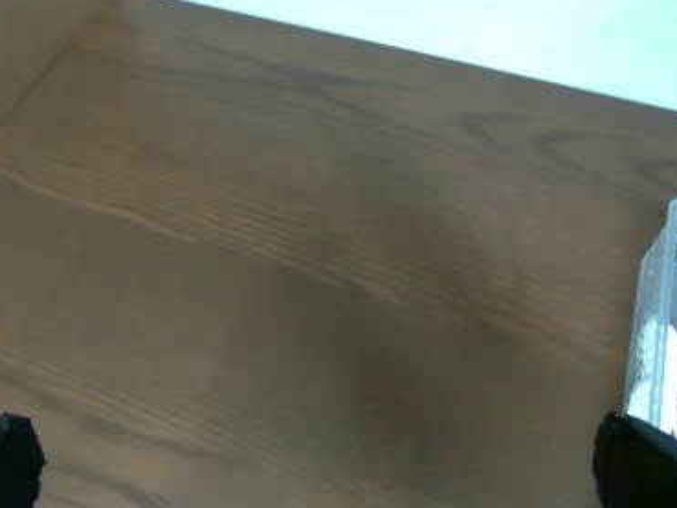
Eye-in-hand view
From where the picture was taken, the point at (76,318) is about fifty-six centimetres away.
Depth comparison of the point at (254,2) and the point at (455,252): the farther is the point at (254,2).
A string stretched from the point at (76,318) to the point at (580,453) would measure forty-six centimetres.
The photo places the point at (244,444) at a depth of fifty centimetres.
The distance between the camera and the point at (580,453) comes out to fifty-one centimetres.
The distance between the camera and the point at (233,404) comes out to fifty-two centimetres.
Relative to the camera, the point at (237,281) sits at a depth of fifty-eight centimetres.
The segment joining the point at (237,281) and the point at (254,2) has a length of forty centimetres.
